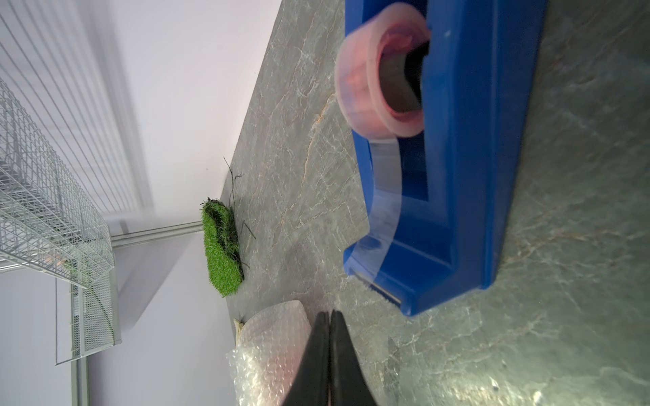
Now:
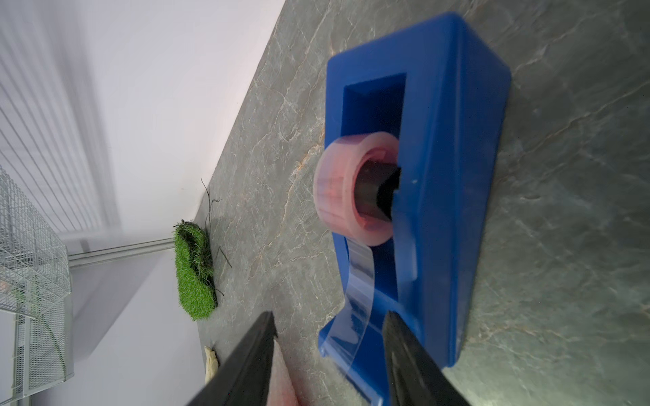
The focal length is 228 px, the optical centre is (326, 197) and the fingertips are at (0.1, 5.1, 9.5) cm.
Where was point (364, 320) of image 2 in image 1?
[391, 231]
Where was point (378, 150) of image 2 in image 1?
[403, 35]
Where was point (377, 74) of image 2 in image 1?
out of view
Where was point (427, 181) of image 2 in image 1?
[462, 31]
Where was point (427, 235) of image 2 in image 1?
[461, 102]
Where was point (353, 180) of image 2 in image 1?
[377, 63]
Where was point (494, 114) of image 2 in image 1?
out of view
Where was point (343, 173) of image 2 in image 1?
[365, 58]
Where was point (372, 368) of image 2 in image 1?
[400, 272]
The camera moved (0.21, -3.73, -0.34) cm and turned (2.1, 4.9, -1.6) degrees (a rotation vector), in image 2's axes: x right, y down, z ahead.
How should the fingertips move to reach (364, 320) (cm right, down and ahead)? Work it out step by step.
In image 1: (391, 231)
Lens distortion: small
Corrected for the turn = (391, 231) rotated by (-2.1, -4.9, 1.6) degrees = (370, 240)
Disparity in y = 240 - 320 = -80 px
Pixels from centre = 240 - 197 = 43 px
Depth = (focal length · move down - pixels from centre · move ahead) / disparity = (228 · (-3.73) - 43 · (-0.34)) / (-80) = (-850.44 - (-14.62)) / (-80) = -835.82 / (-80) = 10.4 cm
Right of the camera ≈ 1.7 cm
Down from the camera ≈ 5.3 cm
Offset = (right, down, depth) - fingertips = (1.7, 5.3, 10.4) - (0.1, 5.1, 9.5) = (1.6, 0.2, 0.9) cm
Between the fingers? maybe
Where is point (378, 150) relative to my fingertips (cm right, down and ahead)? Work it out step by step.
In image 1: (403, 35)
Lens distortion: small
Corrected for the turn = (403, 35) rotated by (-2.1, -4.9, 1.6) degrees = (384, 53)
Disparity in y = 53 - 150 = -97 px
Pixels from centre = 53 - 197 = -144 px
Depth = (focal length · move down - pixels from centre · move ahead) / disparity = (228 · (-3.73) - (-144) · (-0.34)) / (-97) = (-850.44 - 48.96) / (-97) = -899.4 / (-97) = 9.3 cm
Right of the camera = (x - centre x) · depth / focal length = (378 - 326) · 9.3 / 228 = 2.1 cm
Down from the camera = (y - centre y) · depth / focal length = (150 - 197) · 9.3 / 228 = -1.9 cm
Offset = (right, down, depth) - fingertips = (2.1, -1.9, 9.3) - (0.1, 5.1, 9.5) = (2.0, -7.0, -0.2) cm
Between the fingers? no
